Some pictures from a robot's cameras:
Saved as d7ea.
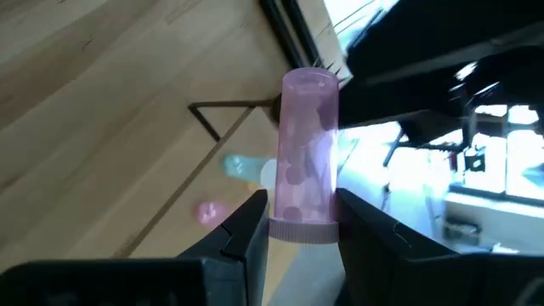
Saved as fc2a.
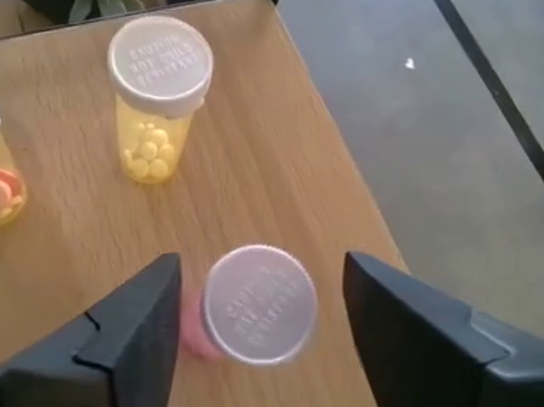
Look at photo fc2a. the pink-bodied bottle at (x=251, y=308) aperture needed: 2.6 cm
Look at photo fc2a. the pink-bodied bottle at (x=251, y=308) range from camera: 10.1 cm
